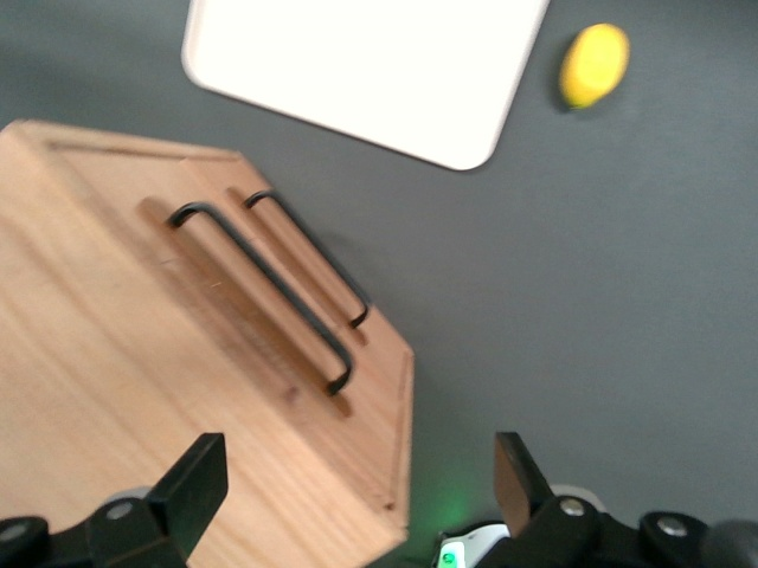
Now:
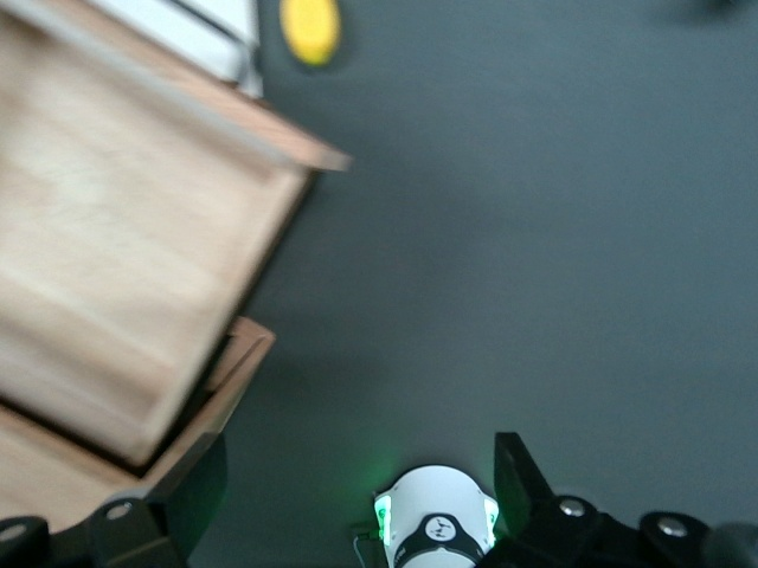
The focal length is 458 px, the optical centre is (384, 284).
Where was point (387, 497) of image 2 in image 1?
[460, 544]
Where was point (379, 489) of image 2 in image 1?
[449, 532]
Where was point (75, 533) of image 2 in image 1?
on the gripper
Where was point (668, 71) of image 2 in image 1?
out of view
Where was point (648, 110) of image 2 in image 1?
out of view
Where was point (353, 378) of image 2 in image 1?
[471, 416]
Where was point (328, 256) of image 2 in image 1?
[501, 292]
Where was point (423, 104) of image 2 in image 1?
[656, 181]
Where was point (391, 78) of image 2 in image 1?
[637, 146]
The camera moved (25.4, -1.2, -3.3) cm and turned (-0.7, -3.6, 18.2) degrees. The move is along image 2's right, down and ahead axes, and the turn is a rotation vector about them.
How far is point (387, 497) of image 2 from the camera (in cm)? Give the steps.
Same point in image 1: (460, 544)
Lens distortion: small
Without the rotation = (460, 544) rotated by (0.7, 3.6, -18.2) degrees = (567, 500)
Shift in x = 567 - 387 = 180 px
Pixels from centre = 567 - 384 = 183 px
Depth = (focal length × move right - pixels from centre × move ahead) / shift = (458 × 25.4 - 183 × (-3.3)) / 180 = (11633.2 - (-603.9)) / 180 = 12237.1 / 180 = 68.0 cm
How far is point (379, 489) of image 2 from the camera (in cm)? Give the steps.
Same point in image 1: (449, 532)
Lens distortion: small
Without the rotation = (449, 532) rotated by (0.7, 3.6, -18.2) degrees = (552, 491)
Shift in x = 552 - 379 = 173 px
Pixels from centre = 552 - 384 = 168 px
Depth = (focal length × move right - pixels from centre × move ahead) / shift = (458 × 25.4 - 168 × (-3.3)) / 173 = (11633.2 - (-554.4)) / 173 = 12187.6 / 173 = 70.4 cm
